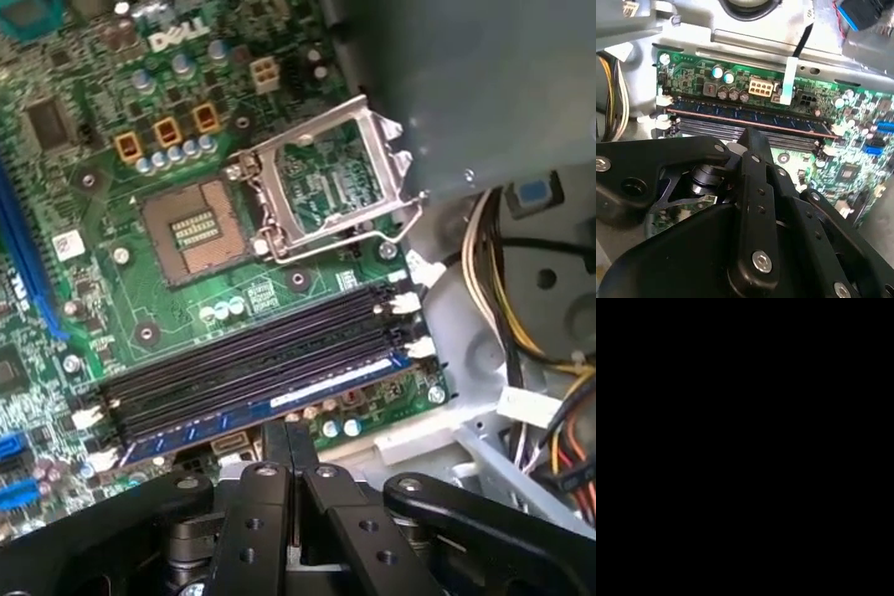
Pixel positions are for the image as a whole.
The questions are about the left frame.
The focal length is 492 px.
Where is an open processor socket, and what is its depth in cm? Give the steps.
Pixel: (190, 230)
Edges: (179, 188), (210, 274)
Apparent span = √((210 - 179)² + (274 - 188)²) = 91 px
Real span ≈ 4.1 cm
Distance from the camera = focal length × real span / apparent span = 492 × 4.1 / 91 = 22.2 cm
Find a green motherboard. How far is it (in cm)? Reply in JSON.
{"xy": [101, 248], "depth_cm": 22.8}
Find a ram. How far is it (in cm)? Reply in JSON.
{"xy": [281, 395], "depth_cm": 21.7}
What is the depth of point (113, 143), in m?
0.223
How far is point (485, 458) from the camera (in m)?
0.202
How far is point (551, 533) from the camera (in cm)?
8.8
